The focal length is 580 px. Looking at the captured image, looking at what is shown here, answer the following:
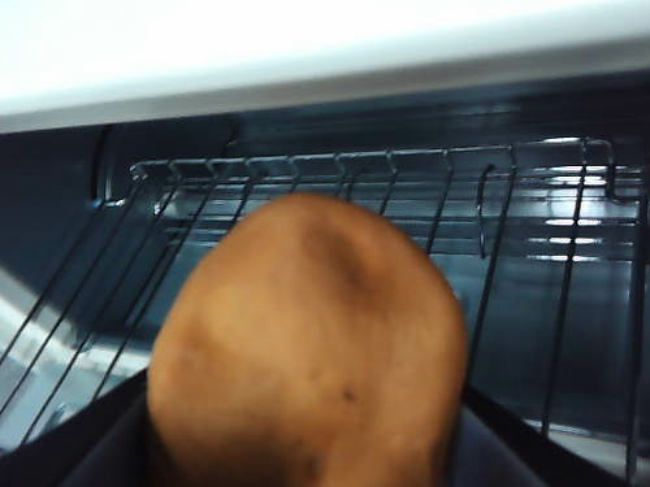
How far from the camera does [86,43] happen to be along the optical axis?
113mm

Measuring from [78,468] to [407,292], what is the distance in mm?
58

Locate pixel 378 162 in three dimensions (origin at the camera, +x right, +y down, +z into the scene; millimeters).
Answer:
(27, -41, 300)

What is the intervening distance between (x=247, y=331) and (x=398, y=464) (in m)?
0.032

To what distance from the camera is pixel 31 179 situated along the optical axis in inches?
10.61

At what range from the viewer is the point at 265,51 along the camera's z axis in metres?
0.093

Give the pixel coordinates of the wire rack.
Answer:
(397, 204)

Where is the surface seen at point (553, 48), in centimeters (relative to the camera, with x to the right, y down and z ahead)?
(3.0, -2.6, 8.0)

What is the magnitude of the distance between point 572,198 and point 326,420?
0.707 ft

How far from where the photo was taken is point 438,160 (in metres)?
0.296

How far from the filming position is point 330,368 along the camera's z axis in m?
0.089

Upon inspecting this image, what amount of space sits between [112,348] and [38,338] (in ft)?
0.123

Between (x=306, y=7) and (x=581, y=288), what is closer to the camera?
(x=306, y=7)

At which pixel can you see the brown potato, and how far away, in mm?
(308, 377), 89 mm

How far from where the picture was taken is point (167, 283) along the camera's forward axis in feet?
0.946

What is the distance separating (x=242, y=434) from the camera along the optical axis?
0.294ft

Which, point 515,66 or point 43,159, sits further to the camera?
point 43,159

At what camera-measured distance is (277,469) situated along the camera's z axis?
3.50 inches
